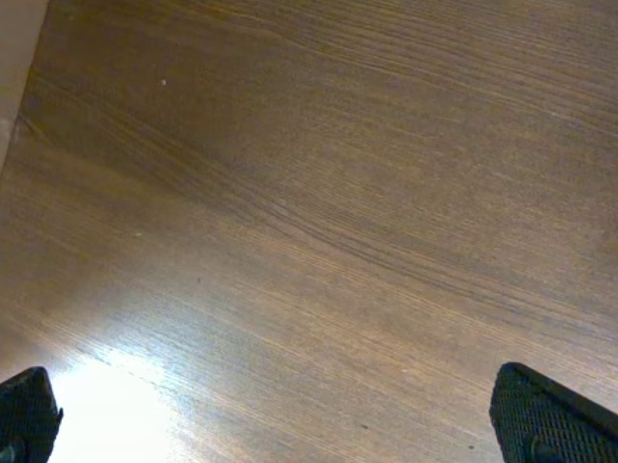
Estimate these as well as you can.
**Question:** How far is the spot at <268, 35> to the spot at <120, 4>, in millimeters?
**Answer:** ~170 mm.

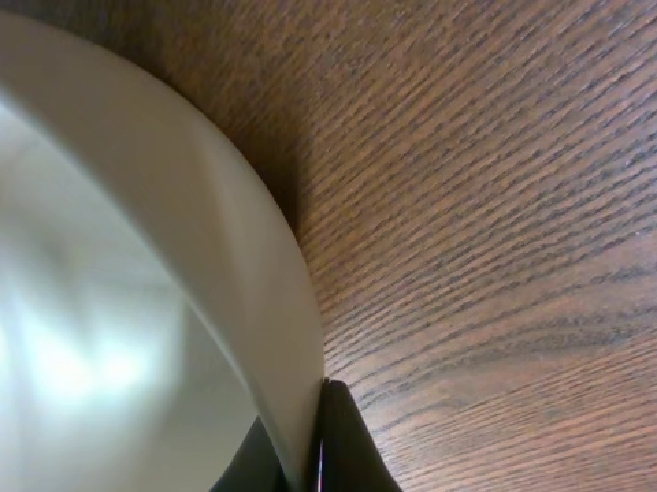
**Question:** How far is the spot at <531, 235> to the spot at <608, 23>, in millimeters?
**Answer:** ~43 mm.

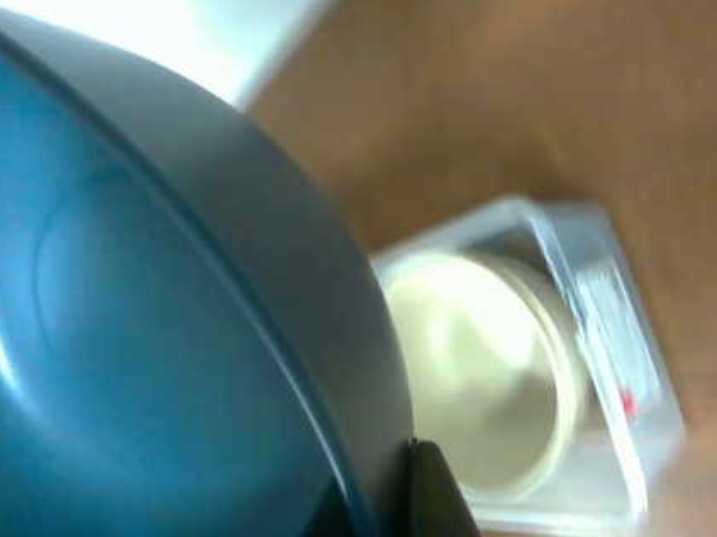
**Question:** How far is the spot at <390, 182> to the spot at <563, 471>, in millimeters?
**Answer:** ~276 mm.

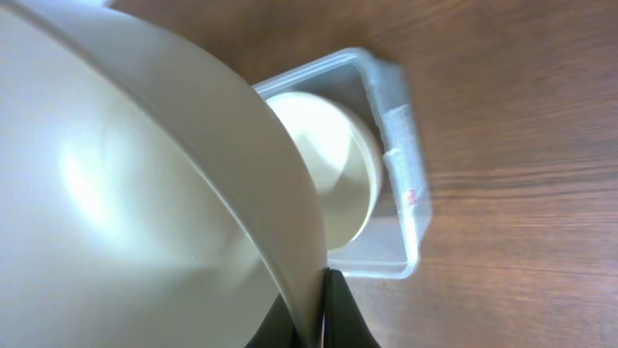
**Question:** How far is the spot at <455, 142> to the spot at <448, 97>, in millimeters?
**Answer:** ~43 mm.

